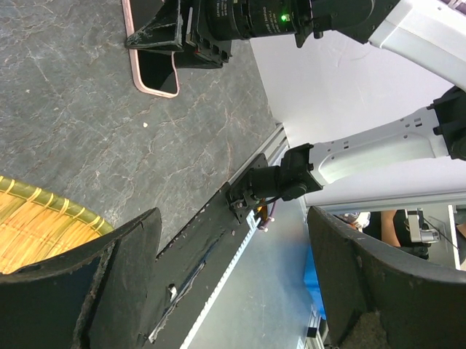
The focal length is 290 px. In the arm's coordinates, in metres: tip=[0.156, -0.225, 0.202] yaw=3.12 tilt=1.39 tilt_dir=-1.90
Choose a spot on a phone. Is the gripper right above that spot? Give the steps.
Phone: at (154, 70)
Going straight down, the gripper lands at: (57, 235)
Error right in the image ~ 0.088 m
Error up in the image ~ 0.233 m
Image right, in the arm's axes = (cos(yaw), sin(yaw)) = (cos(3.12), sin(3.12)) = (-1.000, 0.022)
Image up, in the arm's axes = (-sin(yaw), cos(yaw)) = (-0.022, -1.000)
Move = error right * image right + error up * image up = 0.088 * (-1.000, 0.022) + 0.233 * (-0.022, -1.000) = (-0.093, -0.231) m
Goal = tip + move = (0.156, -0.225) + (-0.093, -0.231) = (0.063, -0.456) m
Distance to move = sqrt((-0.093)**2 + (-0.231)**2) = 0.249 m
Lined up (within 0.02 m)? 0.249 >= 0.02, so no
